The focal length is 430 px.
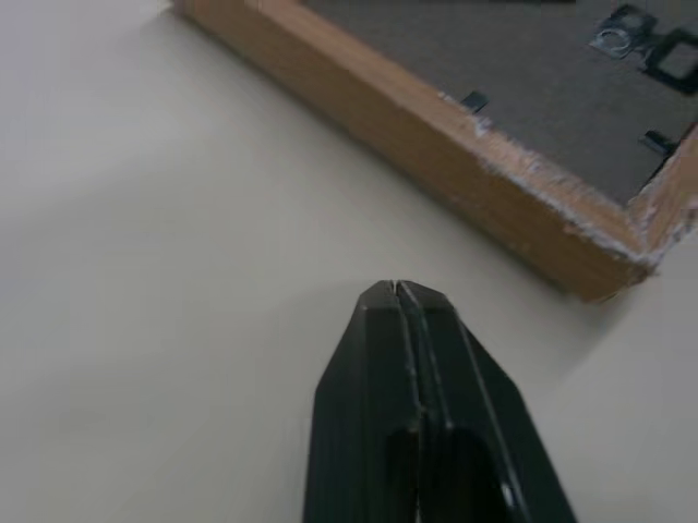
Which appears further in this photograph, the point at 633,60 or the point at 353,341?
the point at 633,60

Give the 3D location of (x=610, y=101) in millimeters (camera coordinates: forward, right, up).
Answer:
(114, 70, 44)

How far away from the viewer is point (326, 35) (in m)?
0.115

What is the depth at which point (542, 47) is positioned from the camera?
12.3cm

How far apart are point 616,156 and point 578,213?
0.097 ft

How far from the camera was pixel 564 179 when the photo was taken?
9.5 cm

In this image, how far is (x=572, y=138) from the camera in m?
0.110

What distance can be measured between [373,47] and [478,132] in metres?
0.049

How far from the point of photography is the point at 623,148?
0.356ft

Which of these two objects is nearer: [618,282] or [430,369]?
[430,369]

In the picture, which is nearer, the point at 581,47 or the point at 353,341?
the point at 353,341

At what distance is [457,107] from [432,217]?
3.0 cm

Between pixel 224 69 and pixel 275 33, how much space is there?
3.2cm

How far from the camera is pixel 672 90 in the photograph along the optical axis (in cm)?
11.6

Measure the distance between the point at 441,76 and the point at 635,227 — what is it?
6.5 centimetres

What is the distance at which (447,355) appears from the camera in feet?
0.213

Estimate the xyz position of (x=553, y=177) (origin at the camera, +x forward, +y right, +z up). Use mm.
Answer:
(95, 46, 19)

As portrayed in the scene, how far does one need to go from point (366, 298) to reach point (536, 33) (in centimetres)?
10.1

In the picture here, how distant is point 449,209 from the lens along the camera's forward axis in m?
0.119

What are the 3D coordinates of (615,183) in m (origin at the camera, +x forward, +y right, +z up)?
(0.106, 0.066, 0.020)

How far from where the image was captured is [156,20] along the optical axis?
156 mm
